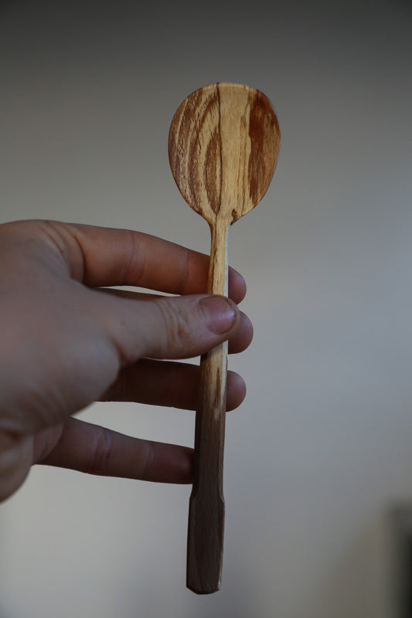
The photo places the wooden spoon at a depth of 29 cm.
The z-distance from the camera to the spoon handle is 25 cm.
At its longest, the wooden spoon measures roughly 20 cm.
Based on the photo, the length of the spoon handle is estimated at 13 cm.
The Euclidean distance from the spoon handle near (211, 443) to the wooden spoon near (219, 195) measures 10 cm.
